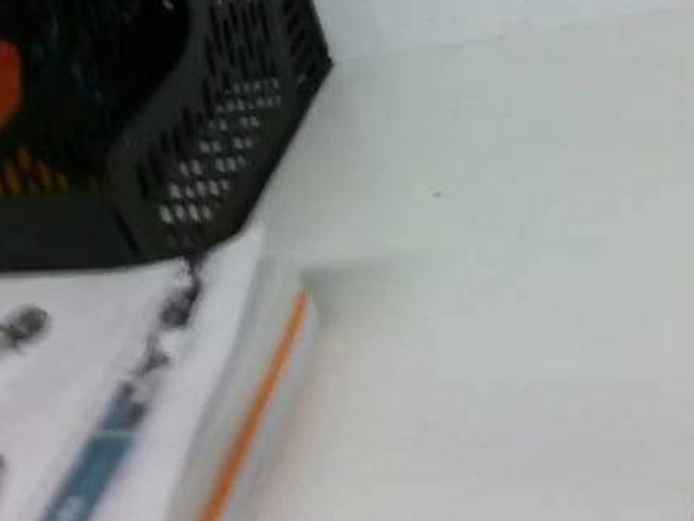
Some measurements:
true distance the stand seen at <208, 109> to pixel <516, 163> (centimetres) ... 16.5
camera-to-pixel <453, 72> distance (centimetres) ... 61.2
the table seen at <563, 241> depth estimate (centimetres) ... 46.0
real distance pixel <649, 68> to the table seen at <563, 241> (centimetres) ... 15.0
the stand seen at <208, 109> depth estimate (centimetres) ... 51.7
